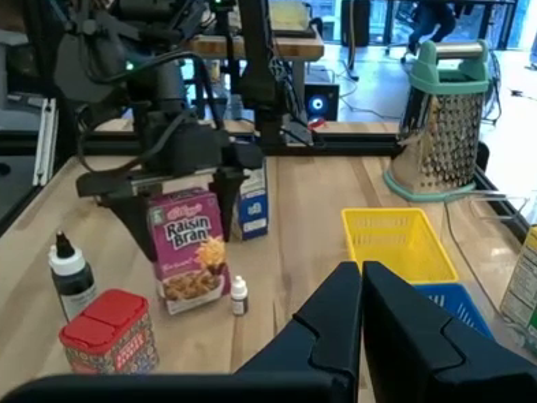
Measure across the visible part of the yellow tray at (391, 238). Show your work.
Actual size ≈ 12.6 cm
Edge pixels: (347, 245), (440, 245)
Size in pixels = 440 - 347 = 93 px
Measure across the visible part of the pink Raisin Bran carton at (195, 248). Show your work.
Actual size ≈ 6.9 cm
Edge pixels: (157, 255), (224, 244)
Size in pixels = √((224 - 157)² + (255 - 244)²) = 68 px
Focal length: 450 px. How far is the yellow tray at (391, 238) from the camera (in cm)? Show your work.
Depth = focal length · actual size / size in pixels = 450 · 12.6 / 93 = 61.0 cm
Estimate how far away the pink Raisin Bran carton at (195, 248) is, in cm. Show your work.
Depth = focal length · actual size / size in pixels = 450 · 6.9 / 68 = 45.7 cm
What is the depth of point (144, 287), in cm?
52.0
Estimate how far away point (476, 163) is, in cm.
77.1
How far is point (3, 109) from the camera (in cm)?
256.8
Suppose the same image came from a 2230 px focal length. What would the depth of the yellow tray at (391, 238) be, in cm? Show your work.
Depth = focal length · actual size / size in pixels = 2230 · 12.6 / 93 = 302.1 cm
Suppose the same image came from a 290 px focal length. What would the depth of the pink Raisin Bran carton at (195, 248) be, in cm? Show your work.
Depth = focal length · actual size / size in pixels = 290 · 6.9 / 68 = 29.4 cm
